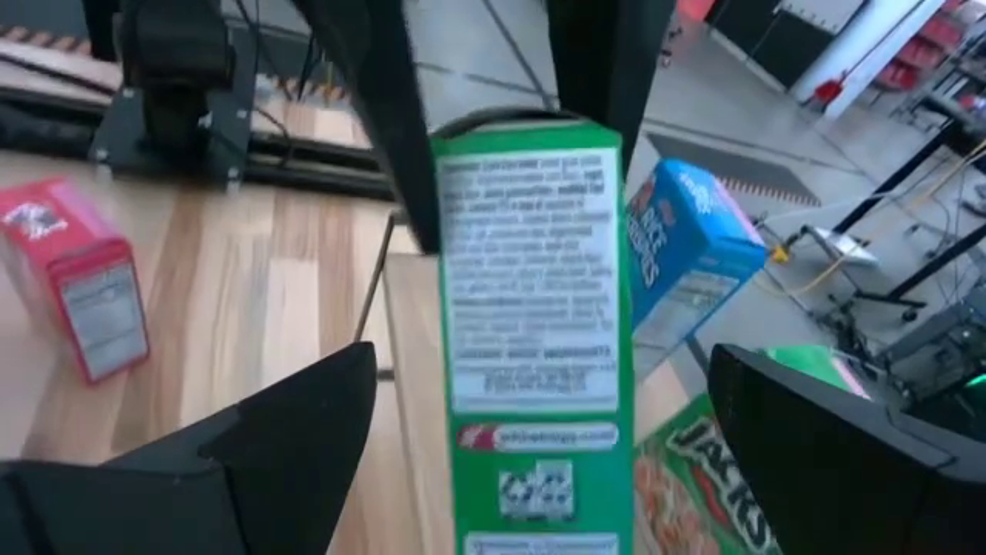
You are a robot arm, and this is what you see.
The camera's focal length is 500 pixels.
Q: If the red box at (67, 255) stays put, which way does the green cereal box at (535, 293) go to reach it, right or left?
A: left
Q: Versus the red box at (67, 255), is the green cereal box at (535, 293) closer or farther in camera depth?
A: closer
